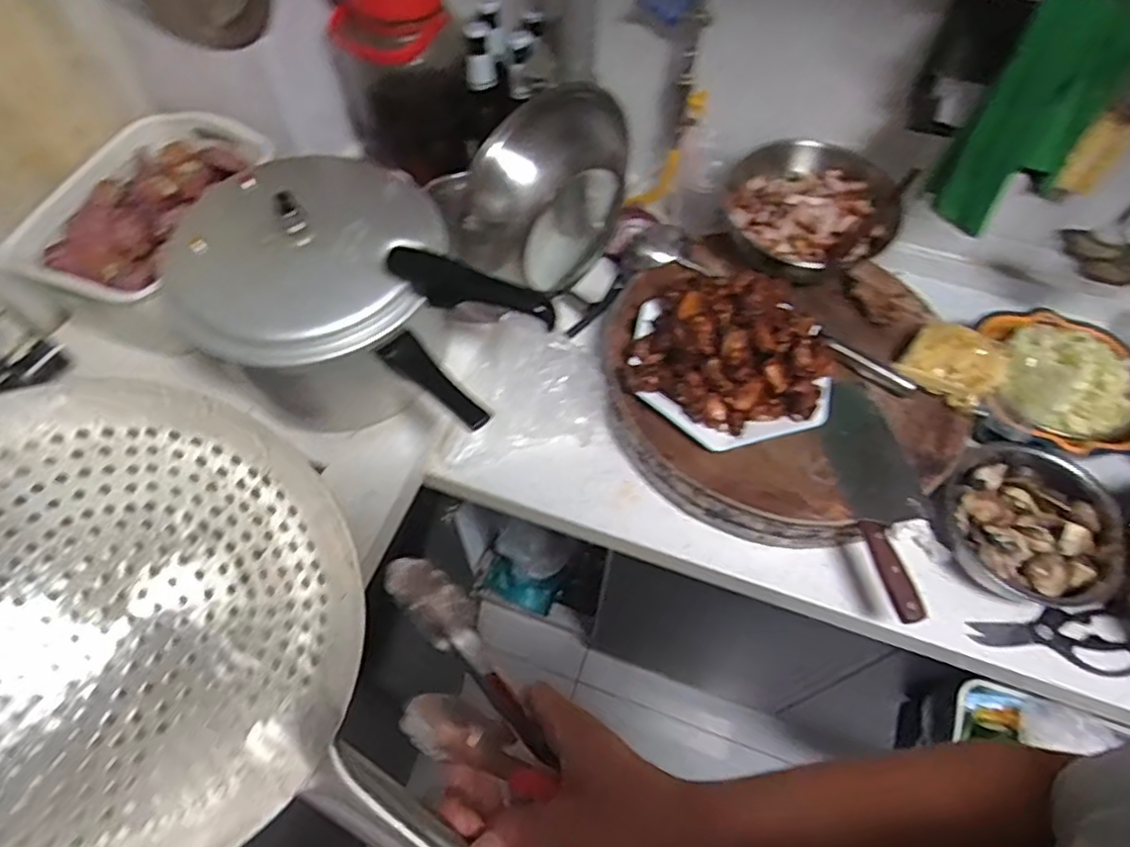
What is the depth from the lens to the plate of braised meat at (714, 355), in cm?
81.8
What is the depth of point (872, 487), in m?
0.77
